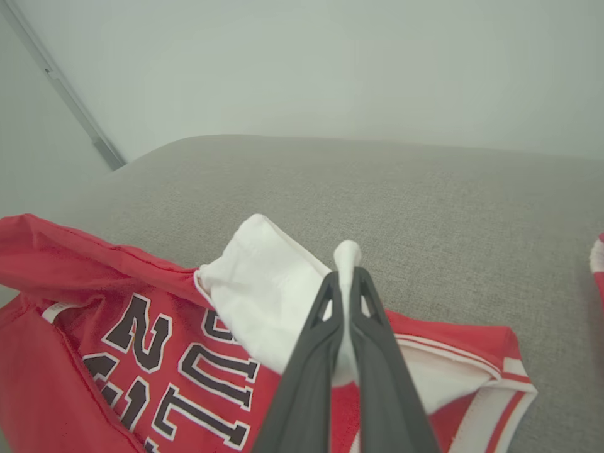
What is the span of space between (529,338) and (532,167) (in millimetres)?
213

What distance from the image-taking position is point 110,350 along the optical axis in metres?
0.241

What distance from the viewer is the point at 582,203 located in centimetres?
22.6

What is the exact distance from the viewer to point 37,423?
20.9 centimetres

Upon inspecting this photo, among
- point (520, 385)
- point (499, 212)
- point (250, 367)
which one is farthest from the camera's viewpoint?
point (499, 212)

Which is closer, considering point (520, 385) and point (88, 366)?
point (520, 385)

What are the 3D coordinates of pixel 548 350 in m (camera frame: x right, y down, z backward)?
(0.129, 0.065, -0.144)

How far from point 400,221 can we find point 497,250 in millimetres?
84

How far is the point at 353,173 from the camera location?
0.368 m

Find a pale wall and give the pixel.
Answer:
[380,62]

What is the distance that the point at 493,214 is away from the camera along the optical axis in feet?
0.798

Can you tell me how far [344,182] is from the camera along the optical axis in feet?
1.174

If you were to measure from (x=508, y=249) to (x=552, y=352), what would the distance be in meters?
0.084

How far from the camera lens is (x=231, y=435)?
0.544 ft

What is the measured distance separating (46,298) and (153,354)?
5.07 inches

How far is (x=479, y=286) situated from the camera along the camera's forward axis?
18.9 cm

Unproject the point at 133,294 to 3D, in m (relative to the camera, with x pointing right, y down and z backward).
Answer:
(-0.135, 0.055, -0.264)

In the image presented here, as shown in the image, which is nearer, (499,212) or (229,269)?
(229,269)
